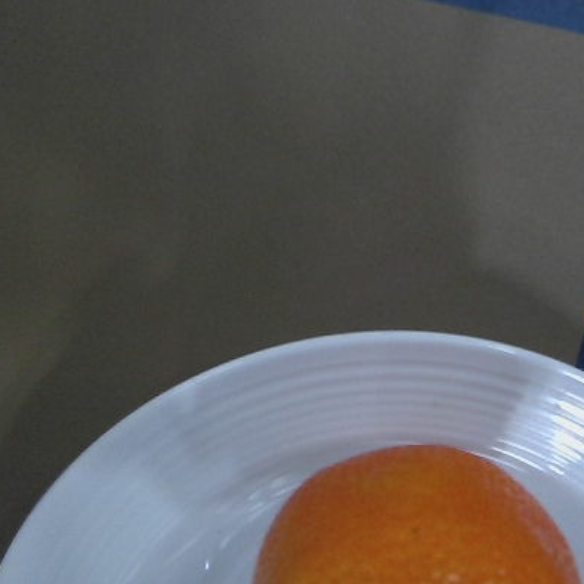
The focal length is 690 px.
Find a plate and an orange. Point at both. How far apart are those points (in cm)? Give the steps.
Plate: pixel (157, 521), depth ≈ 17.0 cm
Orange: pixel (407, 528), depth ≈ 12.9 cm
Offset across the image ≈ 6.1 cm
Depth offset = 17.0 − 12.9 = 4.1 cm
Total distance = √(offset across the image² + depth offset²) = √(6.1² + 4.1²) = 7.3 cm
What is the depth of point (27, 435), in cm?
19.8
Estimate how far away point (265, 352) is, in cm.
16.1
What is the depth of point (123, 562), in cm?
17.0
